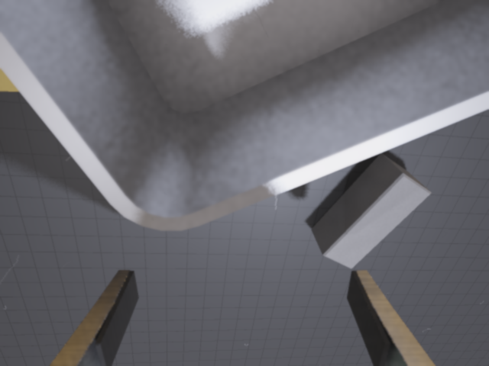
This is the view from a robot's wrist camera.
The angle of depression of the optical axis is 59°.
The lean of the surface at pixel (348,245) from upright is 90°.
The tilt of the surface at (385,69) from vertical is 0°.
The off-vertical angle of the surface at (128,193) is 1°.
